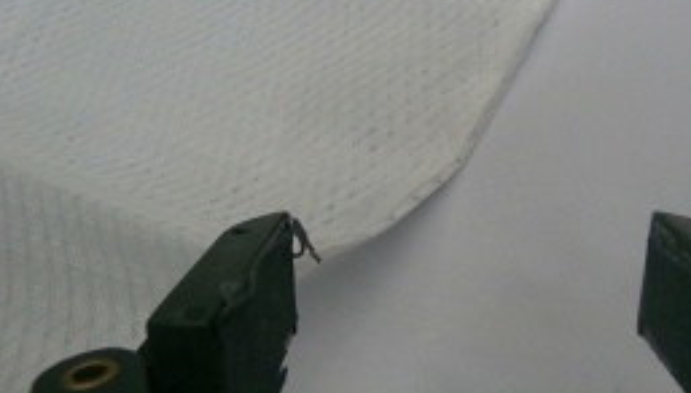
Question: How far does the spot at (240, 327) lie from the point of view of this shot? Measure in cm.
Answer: 7.7 cm

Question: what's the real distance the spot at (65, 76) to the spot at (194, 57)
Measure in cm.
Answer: 5.0 cm

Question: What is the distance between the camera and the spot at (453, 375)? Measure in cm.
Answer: 15.7 cm

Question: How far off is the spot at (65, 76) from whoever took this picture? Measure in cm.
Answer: 24.3 cm

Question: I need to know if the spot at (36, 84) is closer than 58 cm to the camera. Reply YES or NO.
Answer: YES

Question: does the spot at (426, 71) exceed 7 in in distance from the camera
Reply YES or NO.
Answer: YES

